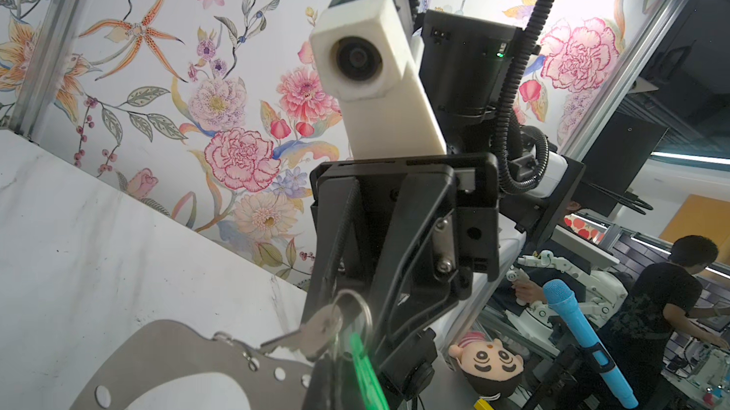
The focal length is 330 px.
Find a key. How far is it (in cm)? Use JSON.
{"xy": [310, 340], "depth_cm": 10.6}
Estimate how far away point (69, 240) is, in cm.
46.4
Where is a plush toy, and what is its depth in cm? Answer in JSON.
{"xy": [491, 366], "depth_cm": 67.8}
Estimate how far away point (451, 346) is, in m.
0.776
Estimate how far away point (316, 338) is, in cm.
10.4
